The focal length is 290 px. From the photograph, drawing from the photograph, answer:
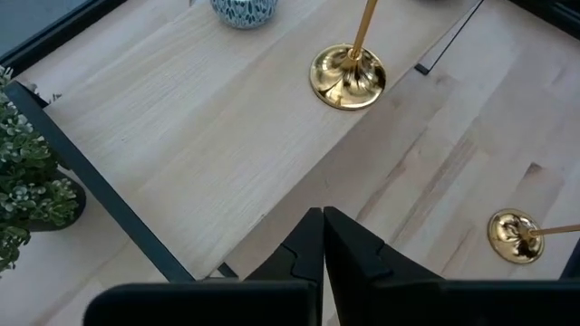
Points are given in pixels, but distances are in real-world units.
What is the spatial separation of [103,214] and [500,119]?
55.3cm

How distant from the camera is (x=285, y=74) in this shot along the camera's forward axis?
0.852 ft

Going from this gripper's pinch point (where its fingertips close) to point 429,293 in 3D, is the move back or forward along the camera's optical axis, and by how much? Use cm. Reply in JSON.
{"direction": "back", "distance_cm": 7.3}

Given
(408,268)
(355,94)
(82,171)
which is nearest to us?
(408,268)

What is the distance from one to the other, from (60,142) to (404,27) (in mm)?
302

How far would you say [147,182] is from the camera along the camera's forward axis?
22.4 centimetres

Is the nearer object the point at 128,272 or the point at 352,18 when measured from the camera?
the point at 352,18

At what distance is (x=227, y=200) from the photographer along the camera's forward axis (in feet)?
0.726

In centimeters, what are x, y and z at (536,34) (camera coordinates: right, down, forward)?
(39.9, -21.4, 47.5)

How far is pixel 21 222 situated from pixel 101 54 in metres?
0.294

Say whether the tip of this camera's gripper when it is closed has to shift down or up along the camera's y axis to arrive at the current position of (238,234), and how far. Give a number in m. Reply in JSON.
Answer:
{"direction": "down", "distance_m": 0.030}

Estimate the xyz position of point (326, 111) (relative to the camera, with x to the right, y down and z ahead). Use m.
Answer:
(0.029, -0.046, 0.248)

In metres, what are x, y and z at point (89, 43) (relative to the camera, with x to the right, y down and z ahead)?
(-0.305, -0.184, 0.436)

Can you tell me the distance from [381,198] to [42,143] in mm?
352

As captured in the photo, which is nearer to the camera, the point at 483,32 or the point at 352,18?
the point at 352,18

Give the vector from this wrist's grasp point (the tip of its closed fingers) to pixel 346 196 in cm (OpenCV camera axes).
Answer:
(6.0, 2.0, 26.8)

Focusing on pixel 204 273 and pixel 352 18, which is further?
pixel 352 18

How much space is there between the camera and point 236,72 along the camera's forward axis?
0.259m

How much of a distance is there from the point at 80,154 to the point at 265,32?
184mm

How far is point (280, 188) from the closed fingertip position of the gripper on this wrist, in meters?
0.117

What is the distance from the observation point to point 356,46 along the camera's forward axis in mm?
222

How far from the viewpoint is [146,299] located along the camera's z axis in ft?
0.116

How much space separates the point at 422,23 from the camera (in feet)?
0.928

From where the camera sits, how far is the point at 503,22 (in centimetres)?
48.2

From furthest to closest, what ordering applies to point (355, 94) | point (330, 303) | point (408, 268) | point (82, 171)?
point (330, 303) → point (355, 94) → point (82, 171) → point (408, 268)

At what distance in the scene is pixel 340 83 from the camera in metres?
0.247

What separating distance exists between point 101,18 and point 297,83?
39.3 centimetres
